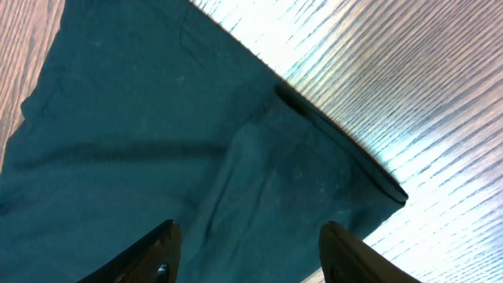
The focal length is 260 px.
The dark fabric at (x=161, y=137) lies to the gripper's left.
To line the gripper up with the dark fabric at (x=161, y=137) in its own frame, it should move 0.08 metres to the left and 0.02 metres down.
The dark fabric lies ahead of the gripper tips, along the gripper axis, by 0.14 metres.
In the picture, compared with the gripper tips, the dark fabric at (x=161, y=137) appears higher.
